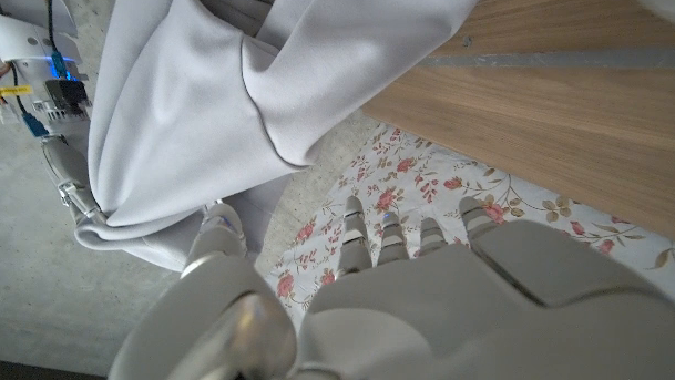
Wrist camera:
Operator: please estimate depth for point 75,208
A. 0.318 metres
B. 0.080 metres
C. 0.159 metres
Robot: A
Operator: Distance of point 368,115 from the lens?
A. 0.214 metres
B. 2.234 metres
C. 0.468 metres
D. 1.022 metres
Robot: D
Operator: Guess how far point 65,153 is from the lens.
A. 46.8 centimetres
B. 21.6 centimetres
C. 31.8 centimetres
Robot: C
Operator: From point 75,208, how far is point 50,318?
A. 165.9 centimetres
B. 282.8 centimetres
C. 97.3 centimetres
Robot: C
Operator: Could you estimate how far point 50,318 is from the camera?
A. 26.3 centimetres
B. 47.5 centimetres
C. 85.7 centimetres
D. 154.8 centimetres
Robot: C
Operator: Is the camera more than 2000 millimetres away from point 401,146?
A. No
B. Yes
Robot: A
